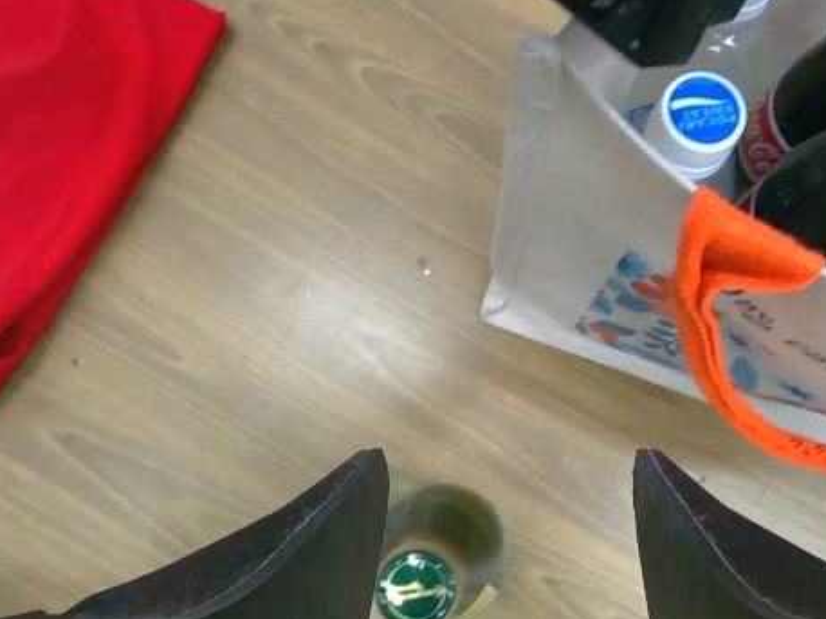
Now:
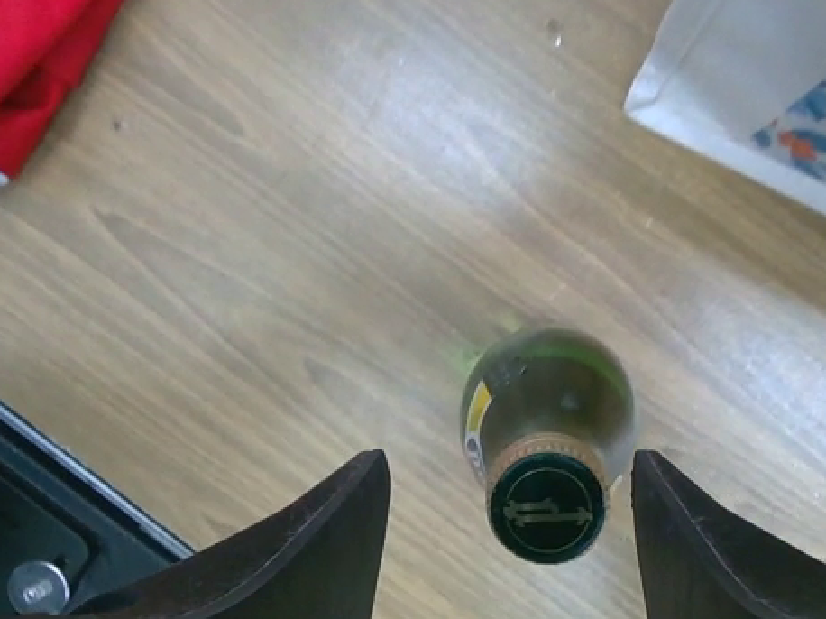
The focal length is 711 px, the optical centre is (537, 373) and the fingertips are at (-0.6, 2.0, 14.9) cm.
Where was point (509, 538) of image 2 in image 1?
[390, 616]
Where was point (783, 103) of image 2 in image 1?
[584, 305]
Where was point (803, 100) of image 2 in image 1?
[594, 302]
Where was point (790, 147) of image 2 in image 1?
[600, 332]
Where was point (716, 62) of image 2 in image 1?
[535, 280]
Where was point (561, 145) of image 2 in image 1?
[436, 346]
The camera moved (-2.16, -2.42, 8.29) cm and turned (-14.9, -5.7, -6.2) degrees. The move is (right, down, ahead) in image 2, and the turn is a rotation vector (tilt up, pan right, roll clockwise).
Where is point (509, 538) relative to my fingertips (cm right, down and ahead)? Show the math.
Match in image 1: (390, 616)
Lens distortion: small
With the camera's turn undone = (390, 616) rotated by (14.9, 5.7, 6.2) degrees = (454, 408)
Disparity in y = 408 - 538 = -130 px
Pixels from centre = 408 - 373 = 35 px
Depth = (focal length * move down - pixels from centre * move ahead) / disparity = (711 * (-2.42) - 35 * 8.29) / (-130) = (-1720.62 - 290.15) / (-130) = -2010.77 / (-130) = 15.5 cm
Right of the camera = (x - centre x) * depth / focal length = (509 - 537) * 15.5 / 711 = -0.6 cm
Down from the camera = (y - centre y) * depth / focal length = (538 - 373) * 15.5 / 711 = 3.6 cm
From the fingertips = (right, down, depth) - fingertips = (-0.6, 3.6, 15.5) - (-0.6, 2.0, 14.9) = (0.0, 1.6, 0.6) cm
Between the fingers? maybe
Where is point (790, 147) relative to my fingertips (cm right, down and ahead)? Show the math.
Match in image 1: (600, 332)
Lens distortion: small
With the camera's turn undone = (600, 332) rotated by (14.9, 5.7, 6.2) degrees = (692, 149)
Disparity in x = 692 - 790 = -98 px
Pixels from centre = 692 - 537 = 155 px
Depth = (focal length * move right - pixels from centre * move ahead) / disparity = (711 * (-2.16) - 155 * 8.29) / (-98) = (-1535.76 - 1284.95) / (-98) = -2820.71 / (-98) = 28.8 cm
Right of the camera ≈ 10.4 cm
Down from the camera ≈ -9.3 cm
From the fingertips = (right, down, depth) - fingertips = (10.4, -9.3, 28.8) - (-0.6, 2.0, 14.9) = (11.0, -11.3, 13.9) cm
Between the fingers? no
